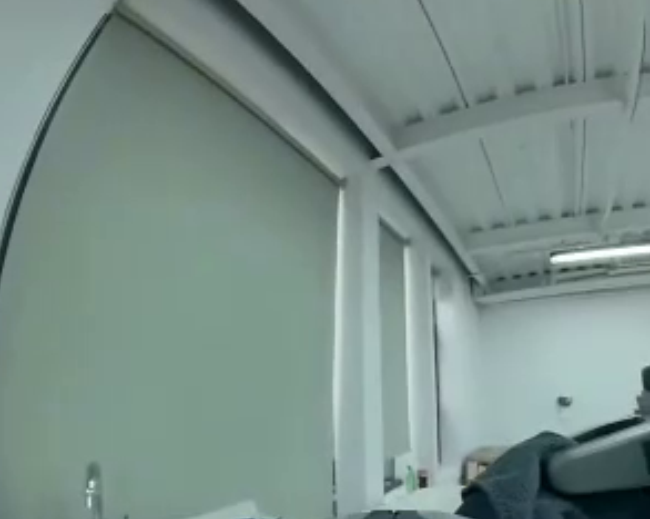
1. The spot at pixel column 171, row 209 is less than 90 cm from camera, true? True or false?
false
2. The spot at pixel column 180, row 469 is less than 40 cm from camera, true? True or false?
false
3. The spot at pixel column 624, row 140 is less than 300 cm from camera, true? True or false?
true
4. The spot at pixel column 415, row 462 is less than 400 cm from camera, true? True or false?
true
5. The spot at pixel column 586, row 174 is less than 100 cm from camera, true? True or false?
false
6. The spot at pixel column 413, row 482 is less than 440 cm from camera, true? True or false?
true
